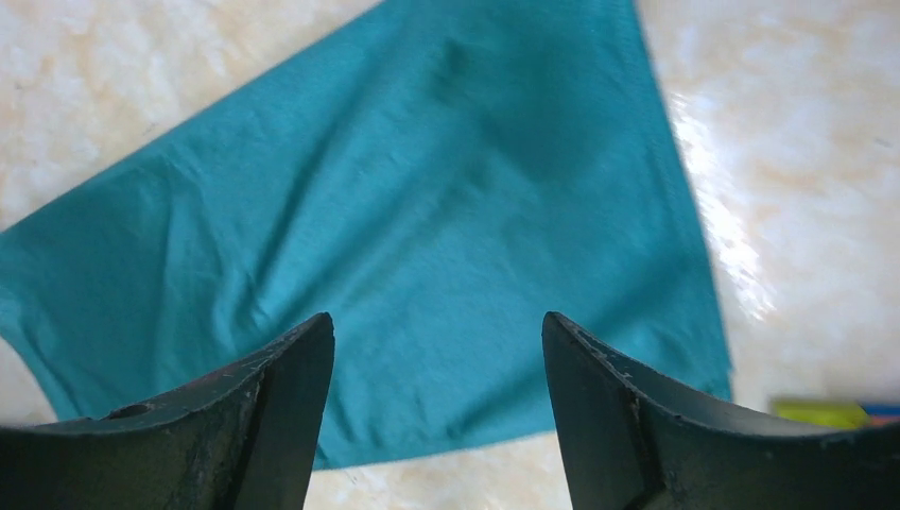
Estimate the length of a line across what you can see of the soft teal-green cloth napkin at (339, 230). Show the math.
Actual span ≈ 23.8 cm
Opposite edges: (303, 51), (387, 459)
Span in the image = √((387 - 303)² + (459 - 51)²) = 417 px
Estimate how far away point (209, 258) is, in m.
0.281
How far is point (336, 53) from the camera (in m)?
0.220
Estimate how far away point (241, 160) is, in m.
0.254
